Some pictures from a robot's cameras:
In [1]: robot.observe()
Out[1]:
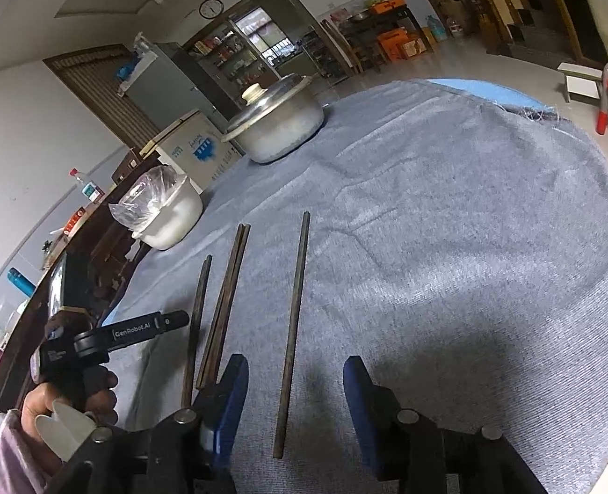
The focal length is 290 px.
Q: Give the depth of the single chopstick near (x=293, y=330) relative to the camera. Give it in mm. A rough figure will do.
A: About 211 mm.
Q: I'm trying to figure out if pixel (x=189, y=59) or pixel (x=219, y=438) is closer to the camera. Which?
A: Pixel (x=219, y=438).
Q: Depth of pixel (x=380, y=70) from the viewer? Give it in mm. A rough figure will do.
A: About 3225 mm.
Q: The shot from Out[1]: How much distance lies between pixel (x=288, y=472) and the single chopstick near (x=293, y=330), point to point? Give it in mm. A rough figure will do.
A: About 105 mm.
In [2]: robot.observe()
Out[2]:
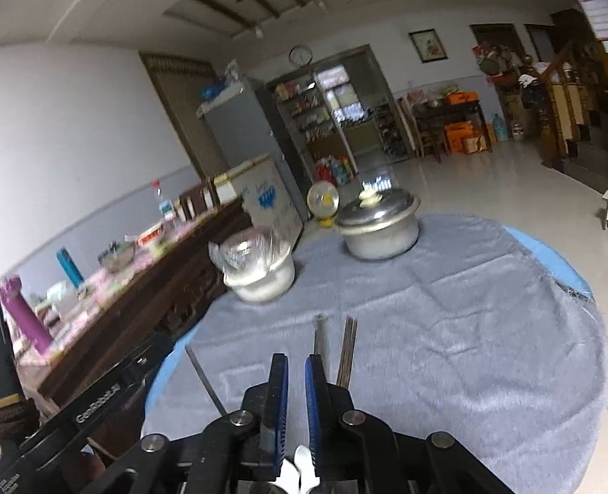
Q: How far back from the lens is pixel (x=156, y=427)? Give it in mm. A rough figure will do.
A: About 393 mm.
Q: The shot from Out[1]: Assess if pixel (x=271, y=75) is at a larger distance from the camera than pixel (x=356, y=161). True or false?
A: True.
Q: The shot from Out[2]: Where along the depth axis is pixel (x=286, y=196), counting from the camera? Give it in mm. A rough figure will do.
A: About 2806 mm.
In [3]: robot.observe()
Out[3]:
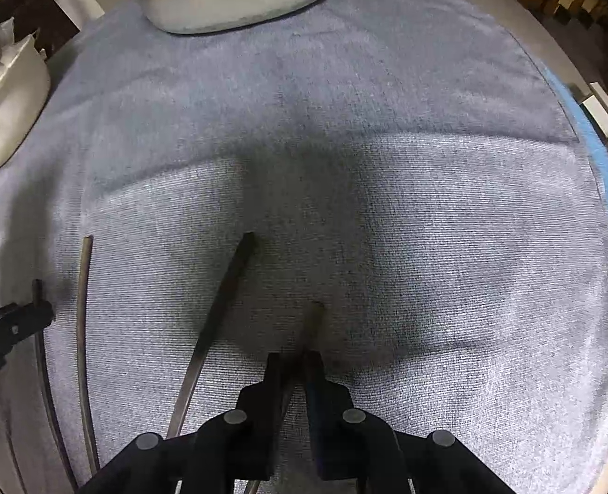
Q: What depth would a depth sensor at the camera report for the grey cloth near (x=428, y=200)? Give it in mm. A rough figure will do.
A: About 123 mm.
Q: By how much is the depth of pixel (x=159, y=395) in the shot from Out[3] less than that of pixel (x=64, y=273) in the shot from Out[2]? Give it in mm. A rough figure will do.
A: 1033 mm.
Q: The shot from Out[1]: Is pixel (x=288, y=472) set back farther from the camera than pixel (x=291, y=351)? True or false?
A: False.
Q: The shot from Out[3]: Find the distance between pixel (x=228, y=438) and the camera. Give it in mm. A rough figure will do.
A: About 62 mm.
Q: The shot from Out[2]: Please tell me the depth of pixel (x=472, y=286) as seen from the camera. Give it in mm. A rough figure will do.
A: About 429 mm.
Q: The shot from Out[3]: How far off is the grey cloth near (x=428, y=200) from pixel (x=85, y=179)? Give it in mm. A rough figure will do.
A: About 205 mm.
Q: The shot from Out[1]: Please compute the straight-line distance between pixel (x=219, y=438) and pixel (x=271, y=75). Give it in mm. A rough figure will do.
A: About 4864 mm.
